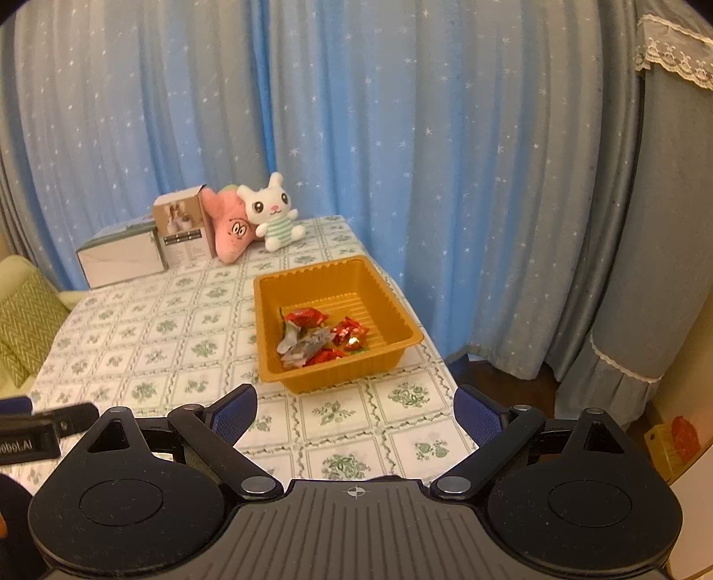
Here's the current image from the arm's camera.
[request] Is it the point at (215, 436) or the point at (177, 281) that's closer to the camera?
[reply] Closer: the point at (215, 436)
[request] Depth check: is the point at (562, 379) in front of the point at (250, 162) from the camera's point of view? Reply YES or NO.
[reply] NO
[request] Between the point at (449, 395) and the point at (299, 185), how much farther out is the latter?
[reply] It's 53.7 cm deeper.
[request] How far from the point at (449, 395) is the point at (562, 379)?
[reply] My estimate is 120.1 cm.
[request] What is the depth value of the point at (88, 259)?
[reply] It's about 71.4 cm away.
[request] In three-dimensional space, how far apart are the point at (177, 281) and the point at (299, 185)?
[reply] Roughly 46.8 cm in a straight line.
